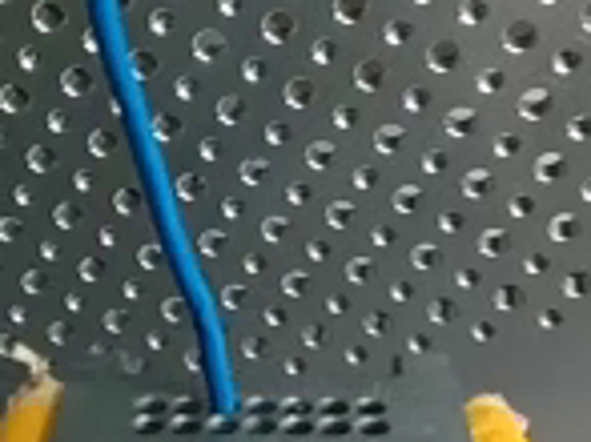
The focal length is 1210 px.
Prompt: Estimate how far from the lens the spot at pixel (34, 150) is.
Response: Somewhere near 13.9 inches.

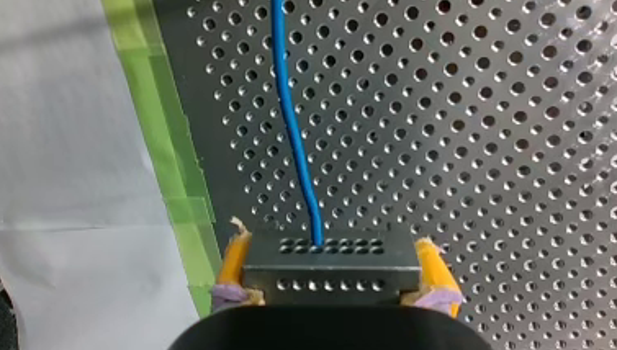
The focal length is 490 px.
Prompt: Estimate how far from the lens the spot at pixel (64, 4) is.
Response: Somewhere near 14.9 inches.

